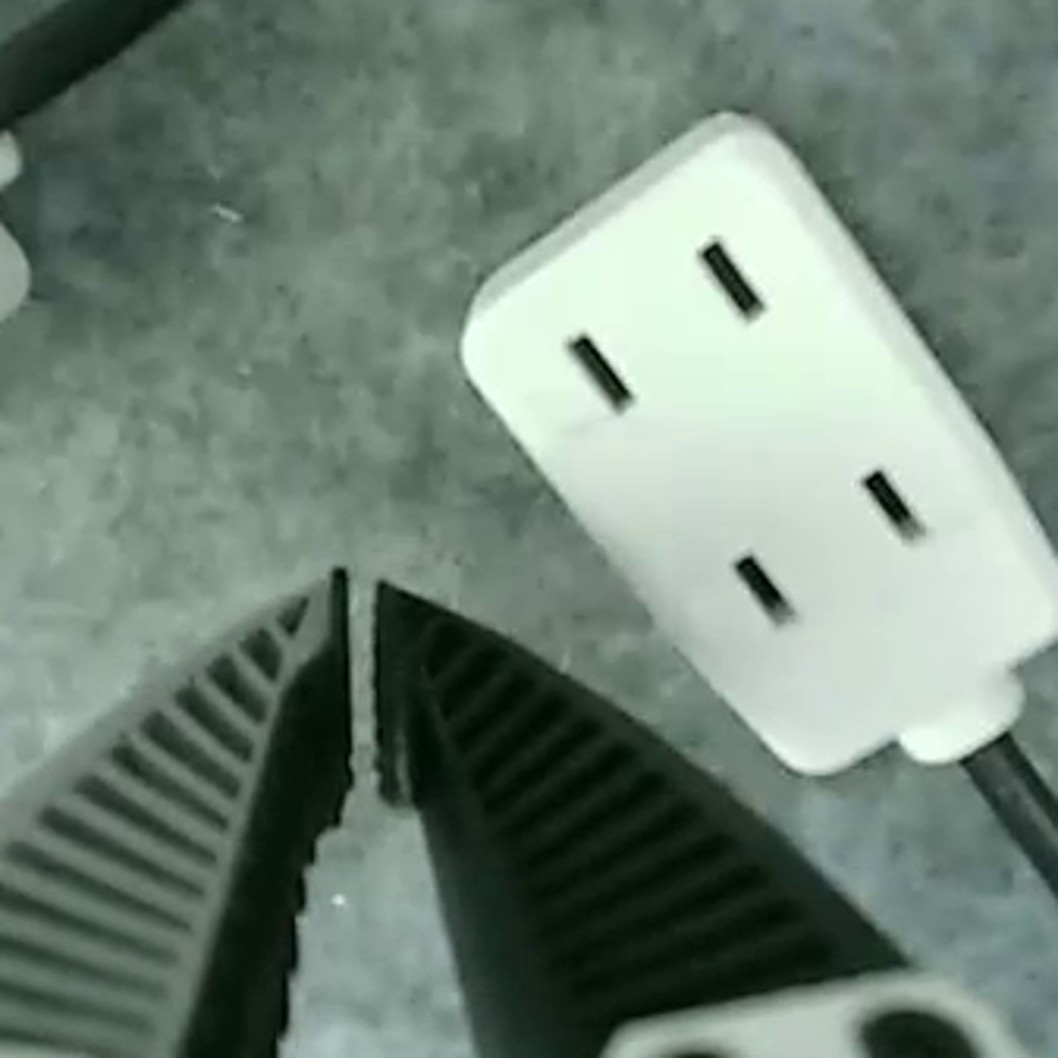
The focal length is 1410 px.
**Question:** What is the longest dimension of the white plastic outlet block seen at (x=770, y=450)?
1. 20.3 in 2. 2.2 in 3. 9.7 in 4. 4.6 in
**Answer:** 2

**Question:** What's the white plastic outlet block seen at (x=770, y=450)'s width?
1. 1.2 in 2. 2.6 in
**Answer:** 1

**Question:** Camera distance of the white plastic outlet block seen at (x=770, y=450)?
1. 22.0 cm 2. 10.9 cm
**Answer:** 2

